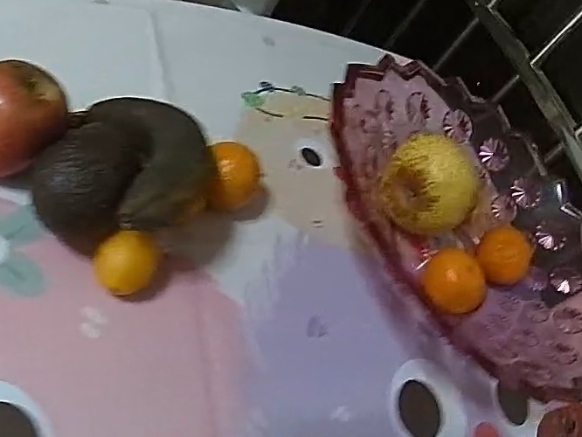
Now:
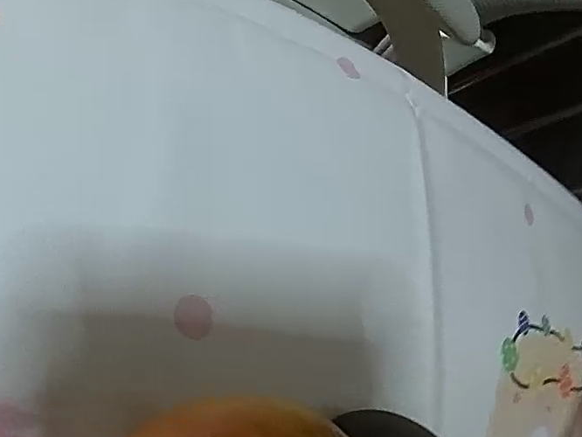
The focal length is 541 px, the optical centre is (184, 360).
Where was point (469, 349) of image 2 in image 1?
[204, 94]
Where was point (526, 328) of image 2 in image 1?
[271, 89]
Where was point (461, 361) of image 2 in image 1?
[197, 98]
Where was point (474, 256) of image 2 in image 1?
[204, 58]
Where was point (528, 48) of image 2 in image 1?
out of view
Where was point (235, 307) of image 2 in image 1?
hidden
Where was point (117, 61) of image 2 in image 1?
out of view
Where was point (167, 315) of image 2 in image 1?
out of view
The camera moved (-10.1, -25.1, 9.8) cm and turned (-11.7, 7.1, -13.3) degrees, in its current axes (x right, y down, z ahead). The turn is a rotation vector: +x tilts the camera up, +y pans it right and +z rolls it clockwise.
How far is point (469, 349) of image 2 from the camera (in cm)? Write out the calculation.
In image 1: (204, 94)
Lens distortion: too large to triangulate
Depth: about 21.5 cm
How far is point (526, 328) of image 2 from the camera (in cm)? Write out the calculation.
In image 1: (271, 89)
Lens distortion: too large to triangulate
Depth: about 24.3 cm
